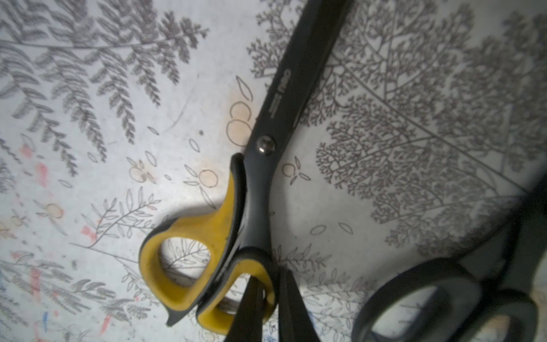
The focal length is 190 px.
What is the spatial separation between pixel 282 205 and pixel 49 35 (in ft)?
0.367

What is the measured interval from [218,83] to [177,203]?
5.4 cm

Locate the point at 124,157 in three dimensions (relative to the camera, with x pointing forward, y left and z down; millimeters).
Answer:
(87, 66, -6)

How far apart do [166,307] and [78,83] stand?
11.0 centimetres

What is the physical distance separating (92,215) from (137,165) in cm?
4.0

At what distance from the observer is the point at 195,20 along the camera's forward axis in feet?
0.223

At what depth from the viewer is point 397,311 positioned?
9.6 cm

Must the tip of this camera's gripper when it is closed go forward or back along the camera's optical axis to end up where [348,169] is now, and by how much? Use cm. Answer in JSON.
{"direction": "back", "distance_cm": 1.8}

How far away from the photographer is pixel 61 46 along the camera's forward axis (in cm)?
7.5

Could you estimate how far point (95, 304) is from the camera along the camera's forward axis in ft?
0.389

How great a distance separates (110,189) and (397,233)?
0.134 m

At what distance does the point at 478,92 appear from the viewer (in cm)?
6.5

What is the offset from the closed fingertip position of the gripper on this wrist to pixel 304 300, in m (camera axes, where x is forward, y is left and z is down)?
(0.005, -0.017, 0.012)

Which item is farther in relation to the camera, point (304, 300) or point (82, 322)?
point (82, 322)

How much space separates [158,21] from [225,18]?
25 mm

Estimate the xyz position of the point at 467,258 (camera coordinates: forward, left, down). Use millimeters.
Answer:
(79, -82, 34)

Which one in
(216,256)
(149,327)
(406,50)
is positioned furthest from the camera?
(149,327)

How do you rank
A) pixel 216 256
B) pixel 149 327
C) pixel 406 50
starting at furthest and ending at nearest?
pixel 149 327, pixel 216 256, pixel 406 50

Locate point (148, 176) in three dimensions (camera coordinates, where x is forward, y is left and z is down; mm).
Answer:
(88, 56, 2)

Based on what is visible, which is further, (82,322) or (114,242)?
(82,322)

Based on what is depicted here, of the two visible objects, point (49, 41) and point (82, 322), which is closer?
point (49, 41)

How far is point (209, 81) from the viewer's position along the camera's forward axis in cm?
7.3

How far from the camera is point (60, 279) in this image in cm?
11.5

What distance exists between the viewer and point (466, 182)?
74mm

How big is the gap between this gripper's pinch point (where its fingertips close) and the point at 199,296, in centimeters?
3.7

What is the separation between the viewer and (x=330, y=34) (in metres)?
0.062

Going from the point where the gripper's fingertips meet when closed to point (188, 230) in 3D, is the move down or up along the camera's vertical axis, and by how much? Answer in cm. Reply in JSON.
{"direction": "up", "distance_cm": 2.6}
